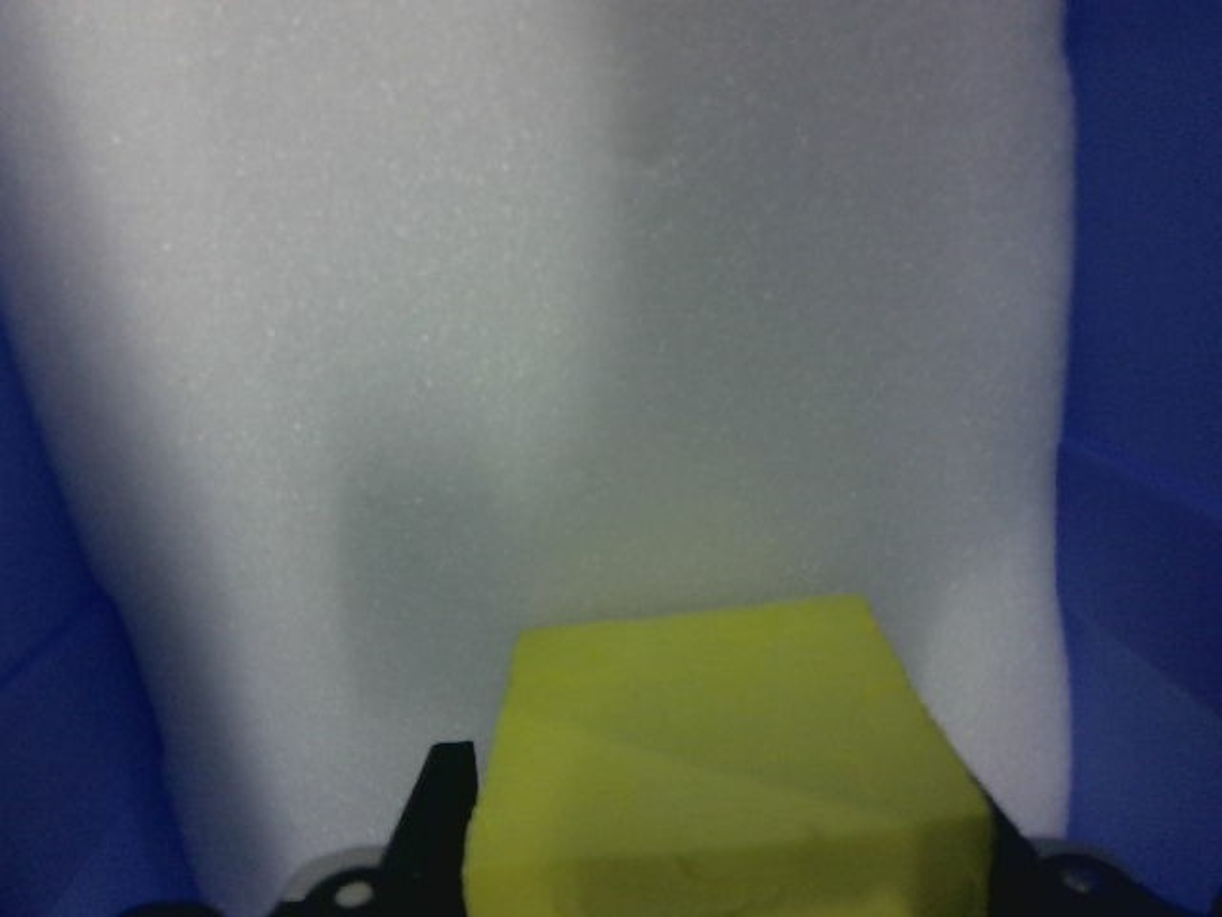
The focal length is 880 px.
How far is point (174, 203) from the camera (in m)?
0.139
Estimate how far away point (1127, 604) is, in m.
0.147
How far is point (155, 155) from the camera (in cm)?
13.7
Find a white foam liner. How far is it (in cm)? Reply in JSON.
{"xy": [575, 325], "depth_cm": 14.8}
